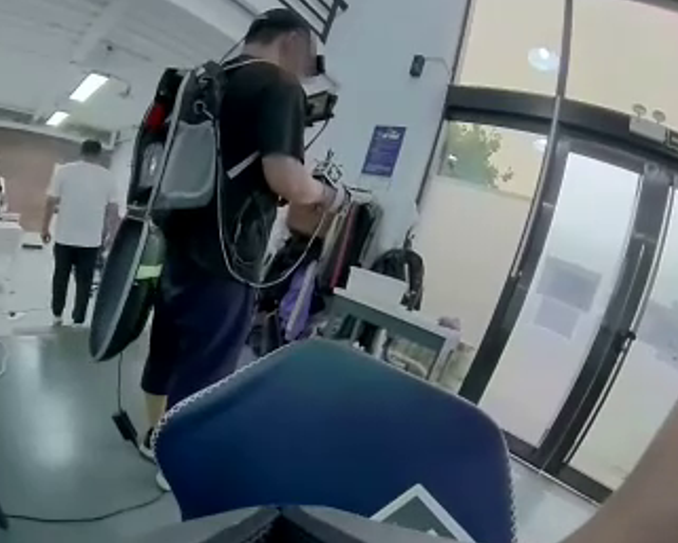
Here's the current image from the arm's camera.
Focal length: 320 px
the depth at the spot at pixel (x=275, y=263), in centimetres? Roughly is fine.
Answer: 243 cm or so.
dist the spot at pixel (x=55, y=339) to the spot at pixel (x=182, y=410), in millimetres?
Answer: They're about 2158 mm apart.
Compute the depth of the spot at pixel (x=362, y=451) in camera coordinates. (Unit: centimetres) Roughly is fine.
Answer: I'd say 32 cm.
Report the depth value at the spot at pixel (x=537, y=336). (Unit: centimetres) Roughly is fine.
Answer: Close to 227 cm.
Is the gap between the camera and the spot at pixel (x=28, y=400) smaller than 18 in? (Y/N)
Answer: N
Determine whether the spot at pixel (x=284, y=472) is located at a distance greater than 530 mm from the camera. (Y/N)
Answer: N
